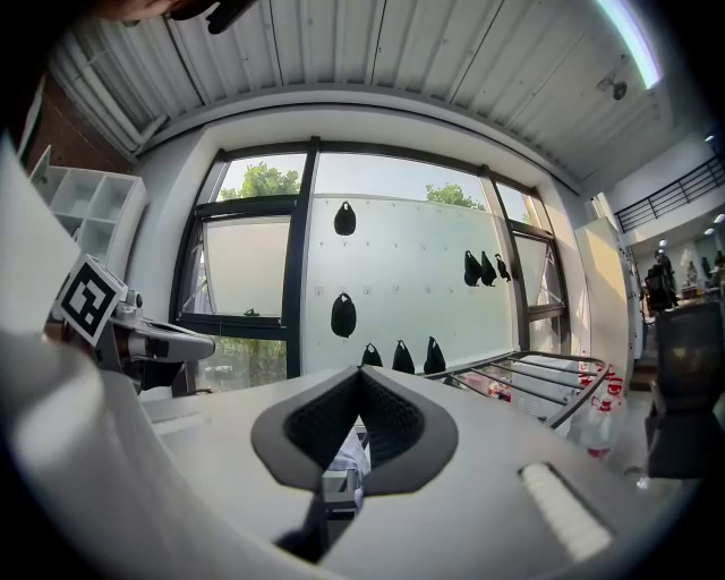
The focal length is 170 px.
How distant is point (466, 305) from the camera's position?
3.655ft

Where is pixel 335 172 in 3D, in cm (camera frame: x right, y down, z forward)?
(-22.2, -88.3, 121.3)

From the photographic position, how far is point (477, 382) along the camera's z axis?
1081 millimetres

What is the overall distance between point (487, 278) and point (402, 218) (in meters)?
0.81

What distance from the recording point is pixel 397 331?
102.8 centimetres

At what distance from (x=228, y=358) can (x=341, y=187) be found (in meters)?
1.45

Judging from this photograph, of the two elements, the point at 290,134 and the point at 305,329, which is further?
the point at 290,134

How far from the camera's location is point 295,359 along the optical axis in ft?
2.76

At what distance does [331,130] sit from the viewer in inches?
43.51

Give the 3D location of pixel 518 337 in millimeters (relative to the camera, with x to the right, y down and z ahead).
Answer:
(1246, 429, 1074)

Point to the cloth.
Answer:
(347, 460)

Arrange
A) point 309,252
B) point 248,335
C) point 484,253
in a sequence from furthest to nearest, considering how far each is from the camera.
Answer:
point 484,253, point 309,252, point 248,335

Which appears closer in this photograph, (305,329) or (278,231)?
(305,329)

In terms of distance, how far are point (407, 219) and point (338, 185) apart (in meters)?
0.58

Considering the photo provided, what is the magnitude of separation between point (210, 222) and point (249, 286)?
25.75 inches

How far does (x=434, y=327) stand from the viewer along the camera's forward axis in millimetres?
1058

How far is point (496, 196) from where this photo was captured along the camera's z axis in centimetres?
125.6

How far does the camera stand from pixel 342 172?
121.8cm
